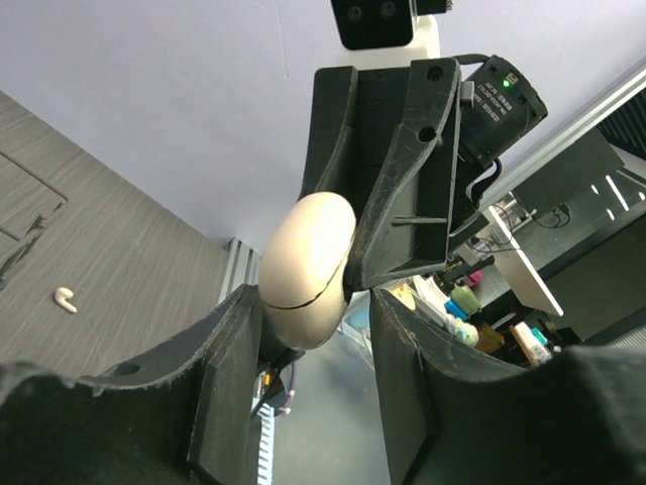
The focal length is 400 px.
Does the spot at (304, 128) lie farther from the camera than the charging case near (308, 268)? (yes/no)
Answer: yes
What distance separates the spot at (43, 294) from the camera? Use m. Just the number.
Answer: 0.428
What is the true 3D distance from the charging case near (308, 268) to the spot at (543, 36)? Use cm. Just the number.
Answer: 72.4
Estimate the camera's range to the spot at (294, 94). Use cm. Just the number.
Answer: 66.5
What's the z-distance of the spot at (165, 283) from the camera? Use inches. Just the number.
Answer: 22.8
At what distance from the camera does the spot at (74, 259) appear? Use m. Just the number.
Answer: 0.488
